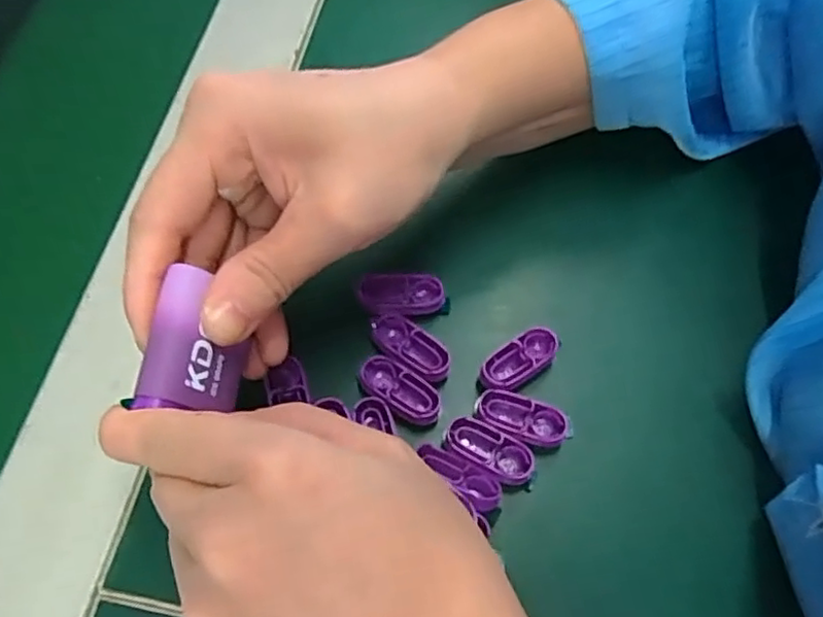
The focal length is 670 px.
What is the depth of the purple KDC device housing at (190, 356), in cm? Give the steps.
Edges: (206, 270), (173, 408)
True size ~ 4.3 cm
Size in pixels = sqrt((206 - 173)**2 + (408 - 270)**2) = 142 px
Depth = focal length * true size / size in pixels = 670 * 4.3 / 142 = 20.3 cm
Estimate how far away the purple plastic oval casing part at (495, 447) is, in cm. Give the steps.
Edges: (451, 423), (532, 479)
True size ~ 3.6 cm
Size in pixels = sqrt((532 - 451)**2 + (479 - 423)**2) = 98 px
Depth = focal length * true size / size in pixels = 670 * 3.6 / 98 = 24.6 cm
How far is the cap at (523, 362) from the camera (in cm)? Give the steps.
Edges: (481, 390), (556, 334)
True size ~ 3.6 cm
Size in pixels = sqrt((556 - 481)**2 + (390 - 334)**2) = 94 px
Depth = focal length * true size / size in pixels = 670 * 3.6 / 94 = 25.7 cm
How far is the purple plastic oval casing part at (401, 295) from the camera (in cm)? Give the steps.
Edges: (356, 295), (446, 295)
True size ~ 3.6 cm
Size in pixels = 446 - 356 = 90 px
Depth = focal length * true size / size in pixels = 670 * 3.6 / 90 = 26.8 cm
